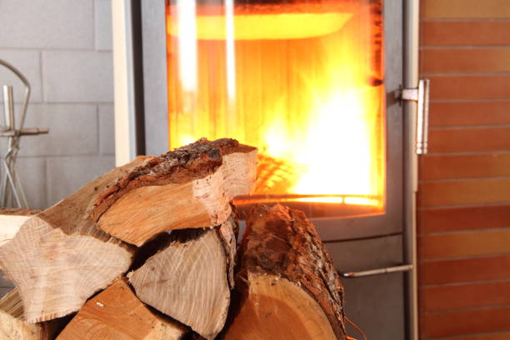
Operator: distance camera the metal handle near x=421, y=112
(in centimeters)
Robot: 143
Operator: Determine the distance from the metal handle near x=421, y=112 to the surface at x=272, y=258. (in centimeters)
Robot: 47
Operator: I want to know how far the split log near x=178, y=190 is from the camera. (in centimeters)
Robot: 101
